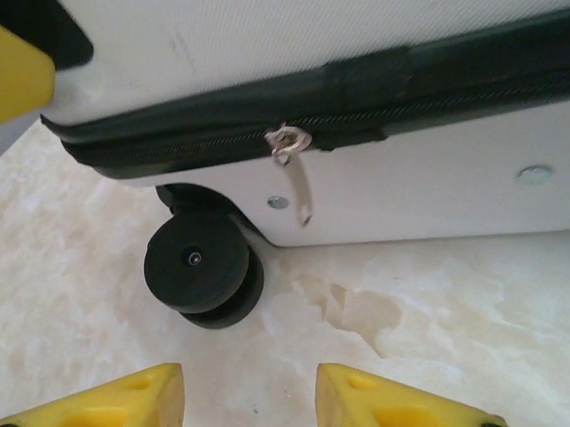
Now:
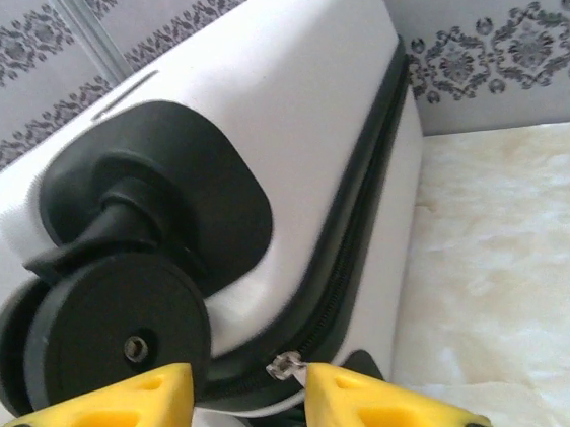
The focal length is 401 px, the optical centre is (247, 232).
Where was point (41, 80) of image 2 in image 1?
out of view
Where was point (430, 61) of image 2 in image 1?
out of view
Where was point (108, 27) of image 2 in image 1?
out of view
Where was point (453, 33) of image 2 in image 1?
out of view
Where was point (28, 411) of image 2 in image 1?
on the gripper
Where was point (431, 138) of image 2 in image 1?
out of view
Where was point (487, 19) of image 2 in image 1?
out of view
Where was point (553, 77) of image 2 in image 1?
out of view
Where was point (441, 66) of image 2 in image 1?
out of view
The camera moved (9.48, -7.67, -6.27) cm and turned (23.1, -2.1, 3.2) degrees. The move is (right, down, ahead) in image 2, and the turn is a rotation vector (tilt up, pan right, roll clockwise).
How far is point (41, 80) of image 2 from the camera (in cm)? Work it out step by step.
Same point in image 1: out of view, so can't triangulate
Estimated depth: about 67.9 cm
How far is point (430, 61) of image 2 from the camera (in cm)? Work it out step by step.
Same point in image 1: out of view, so can't triangulate
Estimated depth: about 38.6 cm
